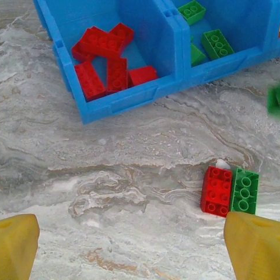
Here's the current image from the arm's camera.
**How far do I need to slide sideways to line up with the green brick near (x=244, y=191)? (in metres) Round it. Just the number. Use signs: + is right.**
0.15

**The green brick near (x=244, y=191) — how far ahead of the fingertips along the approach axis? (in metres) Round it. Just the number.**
0.18

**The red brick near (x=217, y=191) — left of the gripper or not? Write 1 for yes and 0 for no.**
0

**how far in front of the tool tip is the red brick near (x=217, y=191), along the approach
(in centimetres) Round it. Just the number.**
18

